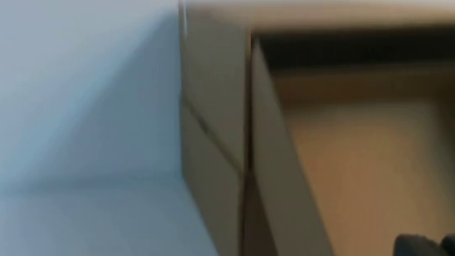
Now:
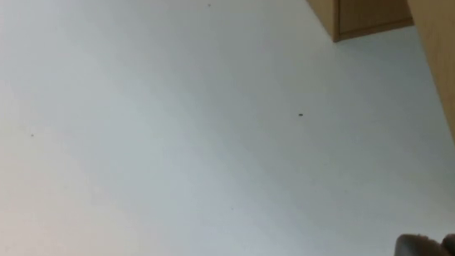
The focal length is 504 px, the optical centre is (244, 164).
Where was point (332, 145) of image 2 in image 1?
out of view
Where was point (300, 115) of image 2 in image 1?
out of view
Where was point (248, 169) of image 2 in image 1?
out of view
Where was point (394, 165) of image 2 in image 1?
out of view
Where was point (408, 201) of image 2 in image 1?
out of view
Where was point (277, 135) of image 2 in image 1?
out of view
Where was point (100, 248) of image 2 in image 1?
out of view
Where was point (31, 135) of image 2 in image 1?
out of view
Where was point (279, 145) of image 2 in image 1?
out of view
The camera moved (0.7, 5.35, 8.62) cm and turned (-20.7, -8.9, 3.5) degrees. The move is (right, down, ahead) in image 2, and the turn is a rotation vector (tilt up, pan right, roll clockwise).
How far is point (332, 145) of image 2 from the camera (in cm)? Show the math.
Same point in image 1: out of view, so can't triangulate
Depth by eye ≈ 30.9 cm
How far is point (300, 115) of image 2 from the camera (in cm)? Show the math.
Same point in image 1: out of view, so can't triangulate
Depth by eye ≈ 33.5 cm
